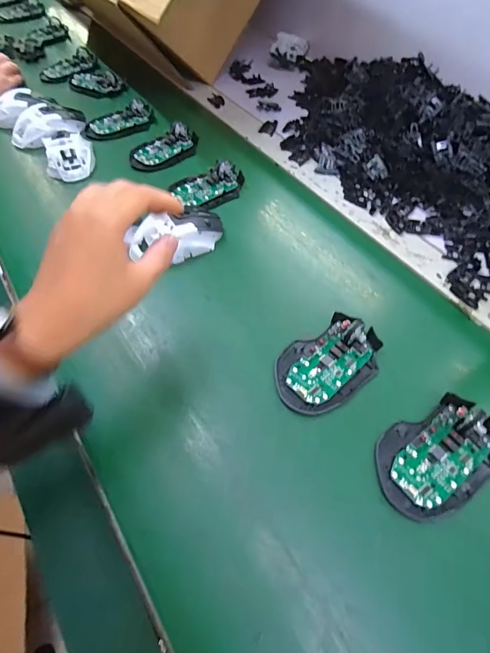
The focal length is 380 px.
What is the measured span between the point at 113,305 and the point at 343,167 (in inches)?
16.99

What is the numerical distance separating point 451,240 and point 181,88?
56.0cm

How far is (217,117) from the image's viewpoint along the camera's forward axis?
635mm

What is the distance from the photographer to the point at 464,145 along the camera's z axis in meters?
0.511

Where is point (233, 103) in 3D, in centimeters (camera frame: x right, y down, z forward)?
(-2.0, -39.1, 65.8)

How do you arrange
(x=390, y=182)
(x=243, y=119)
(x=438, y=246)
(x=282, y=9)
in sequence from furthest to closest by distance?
1. (x=282, y=9)
2. (x=243, y=119)
3. (x=390, y=182)
4. (x=438, y=246)

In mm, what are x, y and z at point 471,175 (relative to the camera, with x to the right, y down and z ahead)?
(304, -202, 503)

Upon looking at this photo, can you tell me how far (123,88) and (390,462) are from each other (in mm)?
748

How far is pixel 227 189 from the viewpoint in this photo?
51.3 cm

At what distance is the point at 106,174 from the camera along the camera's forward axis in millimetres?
545

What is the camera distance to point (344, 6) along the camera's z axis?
2.319 feet

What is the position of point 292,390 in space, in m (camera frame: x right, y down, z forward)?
(0.044, 0.059, 0.344)

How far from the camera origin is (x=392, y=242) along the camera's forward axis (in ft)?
1.529

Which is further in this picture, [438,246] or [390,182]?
[390,182]

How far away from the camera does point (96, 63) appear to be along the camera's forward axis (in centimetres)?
73.6

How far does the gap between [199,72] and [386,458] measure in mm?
700

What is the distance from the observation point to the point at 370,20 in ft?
2.294

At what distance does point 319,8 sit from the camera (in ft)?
2.387

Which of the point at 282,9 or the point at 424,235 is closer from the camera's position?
the point at 424,235

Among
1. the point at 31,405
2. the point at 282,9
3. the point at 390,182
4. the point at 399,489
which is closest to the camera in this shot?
the point at 31,405

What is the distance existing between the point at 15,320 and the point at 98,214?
82 millimetres

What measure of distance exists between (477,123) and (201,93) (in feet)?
1.500
